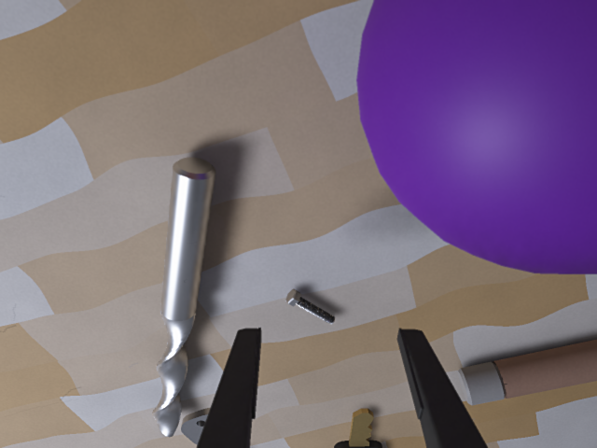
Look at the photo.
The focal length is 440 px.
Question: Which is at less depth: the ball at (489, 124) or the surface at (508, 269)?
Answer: The ball at (489, 124) sits closer.

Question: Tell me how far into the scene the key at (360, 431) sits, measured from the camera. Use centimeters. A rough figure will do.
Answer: Roughly 18 cm from the viewpoint.

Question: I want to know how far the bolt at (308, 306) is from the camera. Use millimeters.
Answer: Roughly 143 mm.

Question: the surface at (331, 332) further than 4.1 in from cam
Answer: yes

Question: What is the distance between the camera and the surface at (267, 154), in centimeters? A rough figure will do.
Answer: That's 12 cm.

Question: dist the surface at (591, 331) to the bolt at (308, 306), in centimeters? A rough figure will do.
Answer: I'd say 10 cm.

